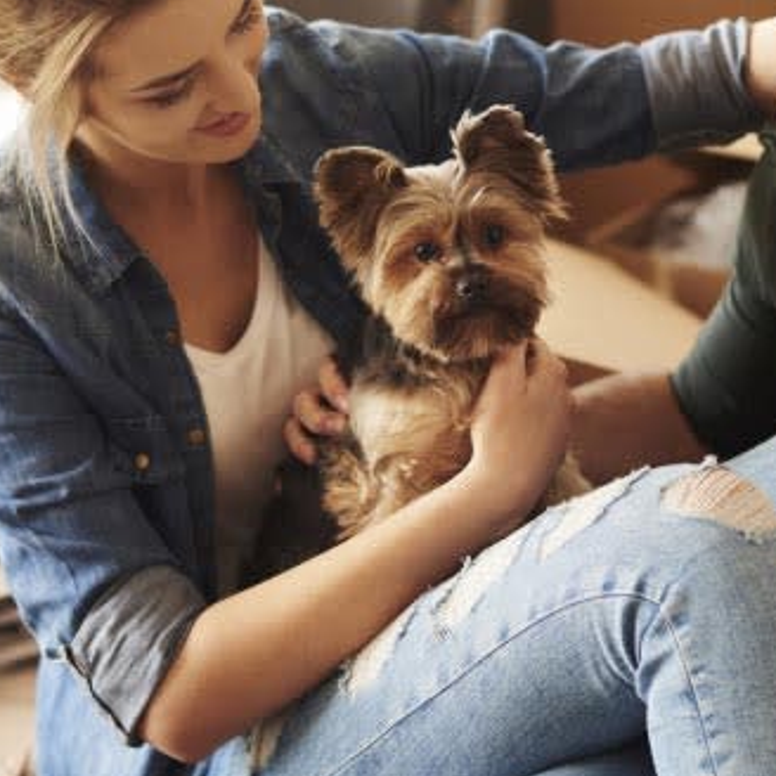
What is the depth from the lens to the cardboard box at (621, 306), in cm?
246.5
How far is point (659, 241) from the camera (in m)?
2.730
